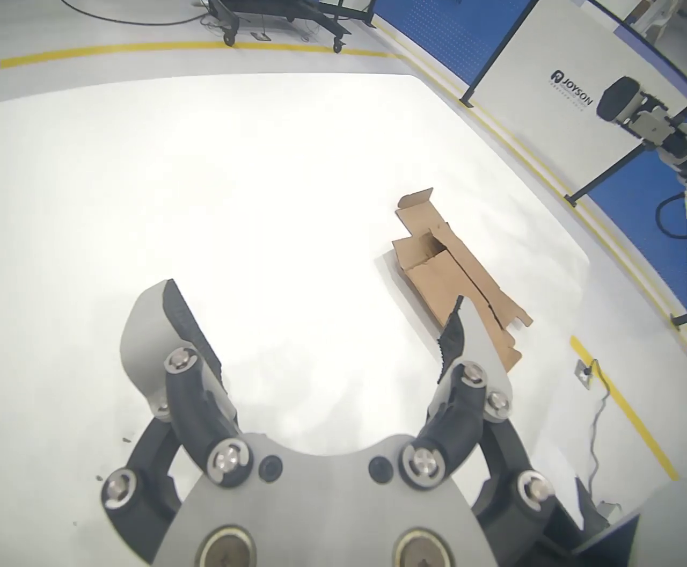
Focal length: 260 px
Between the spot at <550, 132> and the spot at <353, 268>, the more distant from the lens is the spot at <550, 132>.
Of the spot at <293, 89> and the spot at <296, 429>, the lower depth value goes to the spot at <296, 429>.
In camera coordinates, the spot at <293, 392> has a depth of 7.7 inches.
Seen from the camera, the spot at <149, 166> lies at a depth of 9.3 inches.
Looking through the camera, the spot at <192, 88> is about 12.0 inches away.
